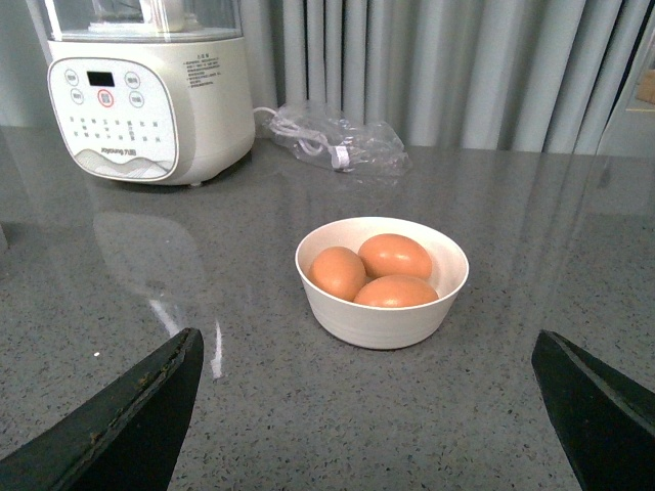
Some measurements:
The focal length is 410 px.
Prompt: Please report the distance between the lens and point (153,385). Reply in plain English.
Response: That's 77mm.

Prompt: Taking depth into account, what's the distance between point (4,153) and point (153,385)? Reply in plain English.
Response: Roughly 759mm.

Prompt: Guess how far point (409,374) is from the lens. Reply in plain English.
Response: Approximately 252mm.

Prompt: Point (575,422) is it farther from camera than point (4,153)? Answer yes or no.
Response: No

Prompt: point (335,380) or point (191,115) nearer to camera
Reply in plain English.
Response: Should be point (335,380).

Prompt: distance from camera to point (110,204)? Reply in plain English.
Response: Approximately 472mm.

